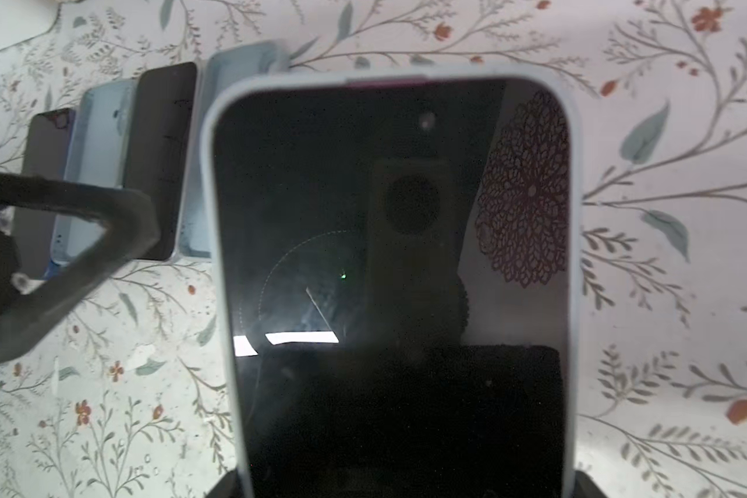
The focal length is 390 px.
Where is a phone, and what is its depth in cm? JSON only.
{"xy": [351, 459], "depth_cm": 8.2}
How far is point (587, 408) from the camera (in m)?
0.185
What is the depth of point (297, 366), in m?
0.080
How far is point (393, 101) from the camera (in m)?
0.073
